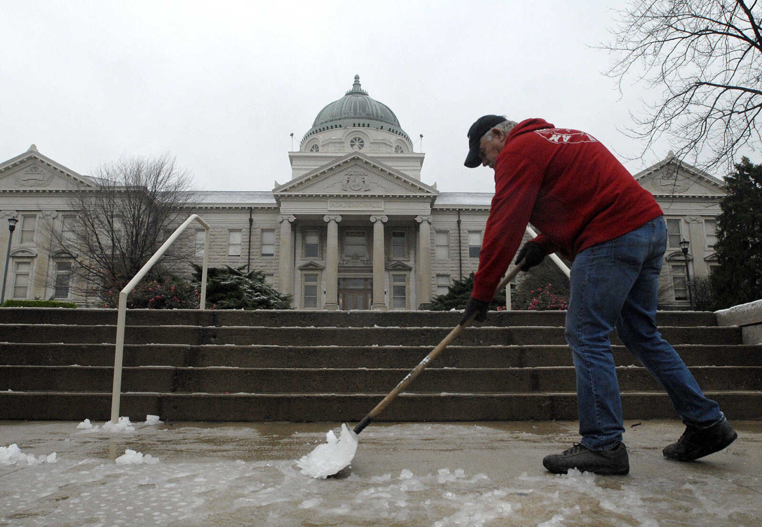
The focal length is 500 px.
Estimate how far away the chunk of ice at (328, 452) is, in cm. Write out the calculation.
Edges: (304, 475), (352, 430)
Physical size: about 31.6 cm
Apparent size = sqrt((352 - 304)^2 + (475 - 430)^2) = 66 px
Depth = focal length * physical size / apparent size = 500 * 31.6 / 66 = 239.4 cm
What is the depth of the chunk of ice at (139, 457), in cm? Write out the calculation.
Edges: (115, 459), (158, 458)
Physical size: about 22.4 cm
Apparent size = sqrt((158 - 115)^2 + (459 - 458)^2) = 43 px
Depth = focal length * physical size / apparent size = 500 * 22.4 / 43 = 260.5 cm
